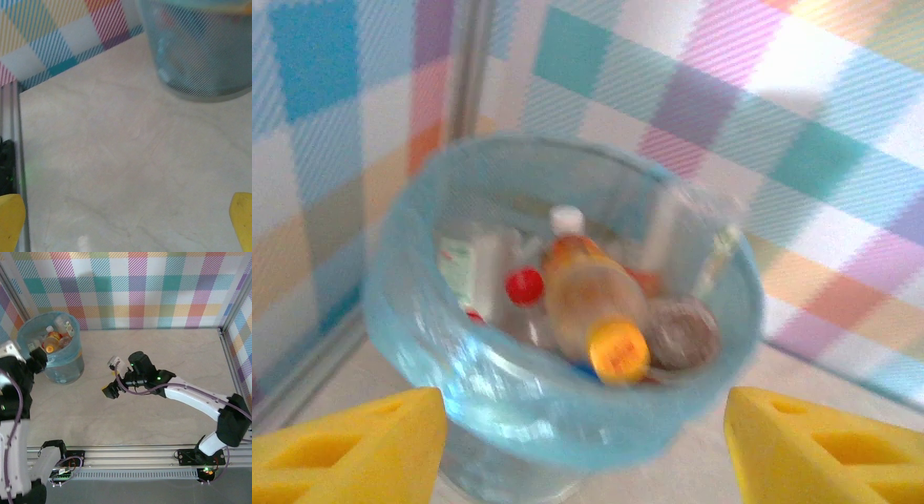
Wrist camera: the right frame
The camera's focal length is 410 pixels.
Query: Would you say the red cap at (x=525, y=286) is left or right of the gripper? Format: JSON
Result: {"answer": "left"}
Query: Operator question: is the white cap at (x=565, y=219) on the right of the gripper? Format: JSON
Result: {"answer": false}
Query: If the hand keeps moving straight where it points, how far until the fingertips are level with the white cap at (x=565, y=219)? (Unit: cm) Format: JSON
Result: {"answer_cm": 31}
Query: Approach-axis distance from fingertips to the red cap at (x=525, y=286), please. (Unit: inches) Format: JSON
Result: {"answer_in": 8}
